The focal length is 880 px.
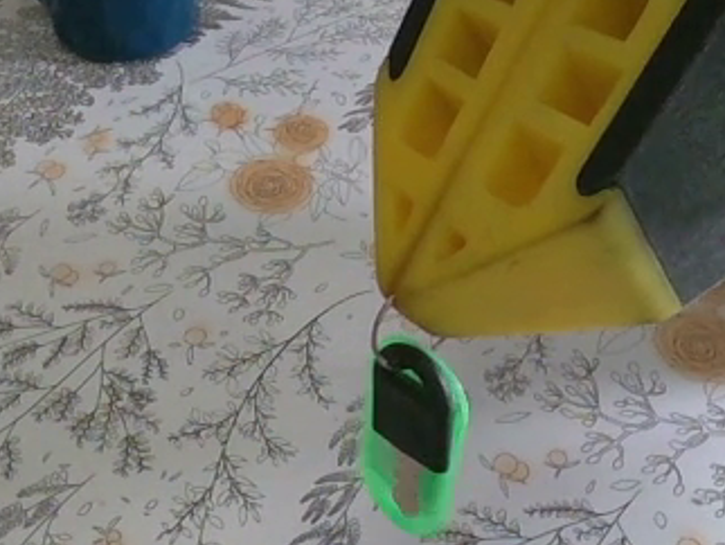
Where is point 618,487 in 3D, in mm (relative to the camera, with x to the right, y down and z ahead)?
(94, 80, 325)

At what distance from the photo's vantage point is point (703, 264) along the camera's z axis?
0.134 metres

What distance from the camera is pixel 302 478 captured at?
1.032 ft

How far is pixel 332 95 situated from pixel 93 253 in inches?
6.27

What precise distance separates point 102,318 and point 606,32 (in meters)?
0.276

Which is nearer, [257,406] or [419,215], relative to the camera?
[419,215]

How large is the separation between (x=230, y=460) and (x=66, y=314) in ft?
0.328

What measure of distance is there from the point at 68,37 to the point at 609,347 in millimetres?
317

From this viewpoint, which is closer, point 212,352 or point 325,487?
point 325,487

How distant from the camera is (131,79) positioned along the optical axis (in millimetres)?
468

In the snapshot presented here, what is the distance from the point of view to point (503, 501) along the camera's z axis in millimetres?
316

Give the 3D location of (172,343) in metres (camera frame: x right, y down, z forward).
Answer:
(-0.078, 0.029, 0.351)

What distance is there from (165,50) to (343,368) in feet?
0.752

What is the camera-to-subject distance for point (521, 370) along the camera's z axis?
0.358 meters

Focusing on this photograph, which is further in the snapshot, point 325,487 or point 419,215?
point 325,487

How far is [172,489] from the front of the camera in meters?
0.306

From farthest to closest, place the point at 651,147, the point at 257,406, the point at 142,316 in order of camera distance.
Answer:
the point at 142,316
the point at 257,406
the point at 651,147

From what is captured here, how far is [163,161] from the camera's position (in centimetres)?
42.7

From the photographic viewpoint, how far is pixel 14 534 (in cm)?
28.8

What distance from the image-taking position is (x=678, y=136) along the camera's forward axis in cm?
11.4

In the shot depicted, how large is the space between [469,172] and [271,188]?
0.973ft

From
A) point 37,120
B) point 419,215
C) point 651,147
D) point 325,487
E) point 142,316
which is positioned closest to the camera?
point 651,147

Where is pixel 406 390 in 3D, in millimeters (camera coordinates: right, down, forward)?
(7, 20, 149)
